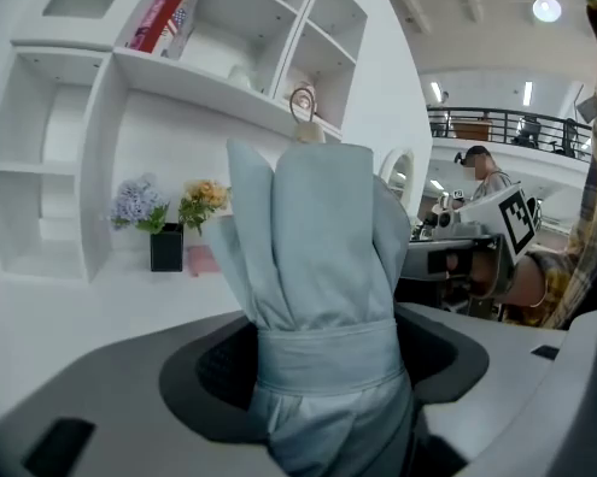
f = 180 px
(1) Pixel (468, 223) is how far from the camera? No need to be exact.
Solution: approx. 14 cm
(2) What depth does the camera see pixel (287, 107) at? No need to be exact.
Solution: approx. 43 cm
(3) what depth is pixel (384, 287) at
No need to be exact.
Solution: approx. 8 cm
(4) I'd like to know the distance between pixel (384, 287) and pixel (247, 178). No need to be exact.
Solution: approx. 9 cm
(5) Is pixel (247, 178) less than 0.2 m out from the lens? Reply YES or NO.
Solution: YES
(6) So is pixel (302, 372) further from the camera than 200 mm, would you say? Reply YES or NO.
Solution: NO
